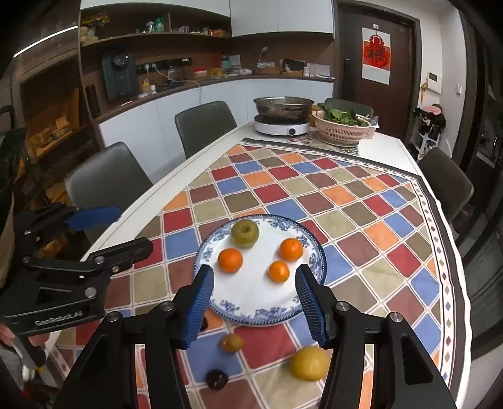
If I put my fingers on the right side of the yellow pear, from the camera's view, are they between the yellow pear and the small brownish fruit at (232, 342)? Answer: no
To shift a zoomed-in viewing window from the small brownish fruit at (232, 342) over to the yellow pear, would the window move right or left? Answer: right
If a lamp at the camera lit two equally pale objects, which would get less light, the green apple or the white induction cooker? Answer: the white induction cooker
